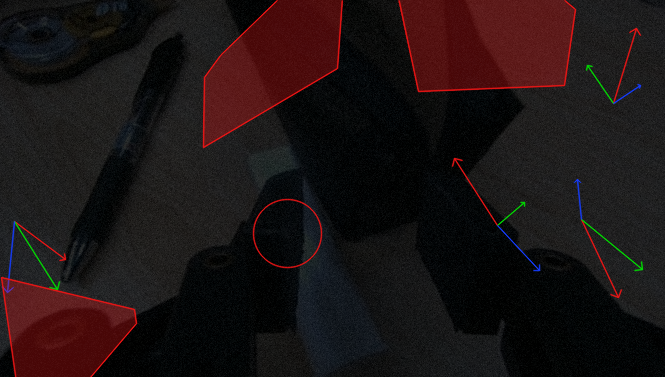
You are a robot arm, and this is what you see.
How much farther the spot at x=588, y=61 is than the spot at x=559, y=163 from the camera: 49 mm.
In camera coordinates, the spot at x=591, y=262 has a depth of 159 mm.
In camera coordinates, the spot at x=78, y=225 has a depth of 141 mm.
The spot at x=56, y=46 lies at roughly 189 mm from the camera.
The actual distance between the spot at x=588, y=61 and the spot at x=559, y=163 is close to 98 mm.
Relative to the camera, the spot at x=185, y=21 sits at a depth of 232 mm.
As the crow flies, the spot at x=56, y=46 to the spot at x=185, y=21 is 74 mm.
